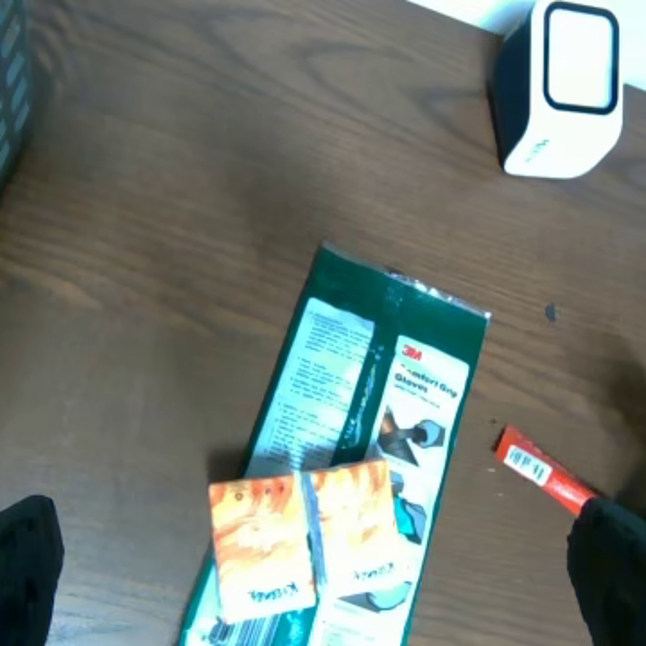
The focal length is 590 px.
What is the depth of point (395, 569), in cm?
37.2
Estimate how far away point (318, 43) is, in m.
0.493
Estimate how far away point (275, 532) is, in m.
0.335
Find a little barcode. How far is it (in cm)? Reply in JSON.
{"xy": [519, 460], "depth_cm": 42.8}
